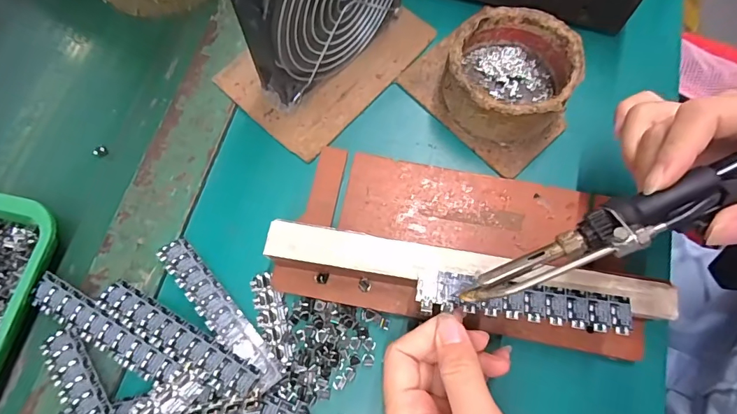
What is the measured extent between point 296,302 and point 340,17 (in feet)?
0.584

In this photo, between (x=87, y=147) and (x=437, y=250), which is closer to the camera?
(x=437, y=250)

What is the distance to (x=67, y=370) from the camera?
24.1cm

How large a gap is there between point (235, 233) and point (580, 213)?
22.3 centimetres

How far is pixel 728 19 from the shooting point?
1564 millimetres

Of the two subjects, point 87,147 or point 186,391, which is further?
point 87,147

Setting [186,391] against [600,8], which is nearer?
[186,391]

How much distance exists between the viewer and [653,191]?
7.64 inches

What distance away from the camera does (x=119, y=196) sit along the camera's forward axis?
297mm

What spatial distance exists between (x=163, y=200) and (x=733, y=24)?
6.671 feet

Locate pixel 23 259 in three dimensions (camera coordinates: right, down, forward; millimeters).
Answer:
(-215, 32, 268)

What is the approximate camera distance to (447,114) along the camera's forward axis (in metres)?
0.302

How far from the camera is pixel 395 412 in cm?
20.1

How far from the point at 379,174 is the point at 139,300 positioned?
0.165 metres

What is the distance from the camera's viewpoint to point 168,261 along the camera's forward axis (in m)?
0.265

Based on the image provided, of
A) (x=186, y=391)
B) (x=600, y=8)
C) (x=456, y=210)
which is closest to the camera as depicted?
(x=186, y=391)

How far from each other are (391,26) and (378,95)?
58 mm

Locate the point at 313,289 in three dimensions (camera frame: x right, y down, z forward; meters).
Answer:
(-0.033, 0.050, 0.260)

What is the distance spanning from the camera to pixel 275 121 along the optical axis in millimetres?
303

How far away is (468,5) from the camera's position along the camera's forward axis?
0.334m

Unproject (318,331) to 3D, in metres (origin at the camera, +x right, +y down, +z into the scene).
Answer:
(-0.029, 0.073, 0.252)

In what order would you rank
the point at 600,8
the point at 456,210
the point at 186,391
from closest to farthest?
the point at 186,391, the point at 456,210, the point at 600,8

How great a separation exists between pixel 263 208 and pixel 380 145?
9.0cm
